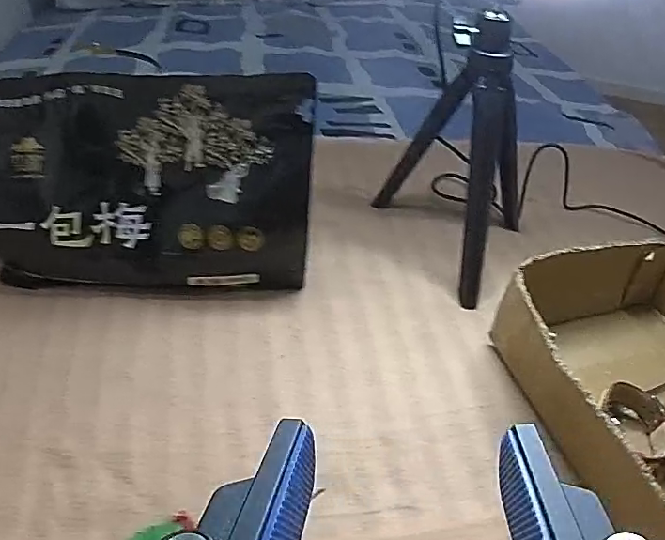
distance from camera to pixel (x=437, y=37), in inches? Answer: about 37.2 inches
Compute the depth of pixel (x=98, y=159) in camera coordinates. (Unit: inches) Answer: about 13.4 inches
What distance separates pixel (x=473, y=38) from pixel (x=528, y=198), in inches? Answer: about 8.6 inches
